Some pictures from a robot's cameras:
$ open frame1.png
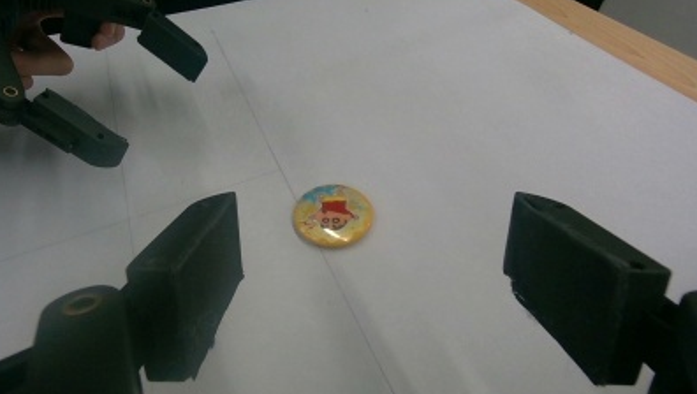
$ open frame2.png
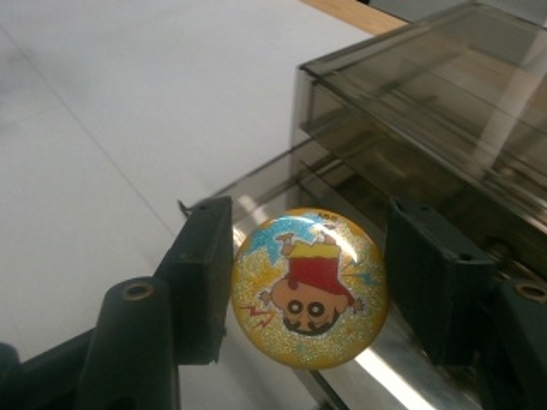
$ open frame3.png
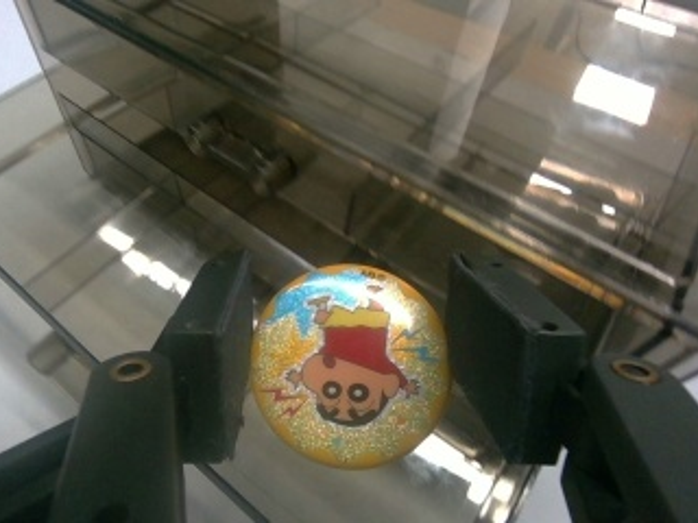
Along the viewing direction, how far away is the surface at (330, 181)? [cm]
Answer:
12.7
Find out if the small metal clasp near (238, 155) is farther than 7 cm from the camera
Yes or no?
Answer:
Yes
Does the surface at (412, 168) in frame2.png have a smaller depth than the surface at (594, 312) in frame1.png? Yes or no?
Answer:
No
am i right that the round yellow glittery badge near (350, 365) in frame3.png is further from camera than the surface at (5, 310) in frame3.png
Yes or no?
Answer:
No
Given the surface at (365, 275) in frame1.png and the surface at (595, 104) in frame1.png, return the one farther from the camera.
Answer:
surface at (595, 104) in frame1.png
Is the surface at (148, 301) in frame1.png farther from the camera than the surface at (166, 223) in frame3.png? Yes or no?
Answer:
No
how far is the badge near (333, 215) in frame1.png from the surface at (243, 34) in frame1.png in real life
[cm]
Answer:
22.4
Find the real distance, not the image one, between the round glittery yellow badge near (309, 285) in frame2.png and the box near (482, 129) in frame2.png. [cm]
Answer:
10.0
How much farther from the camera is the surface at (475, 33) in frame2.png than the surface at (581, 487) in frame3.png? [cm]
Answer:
11.7
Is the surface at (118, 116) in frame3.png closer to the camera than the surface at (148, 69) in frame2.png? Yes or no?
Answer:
Yes
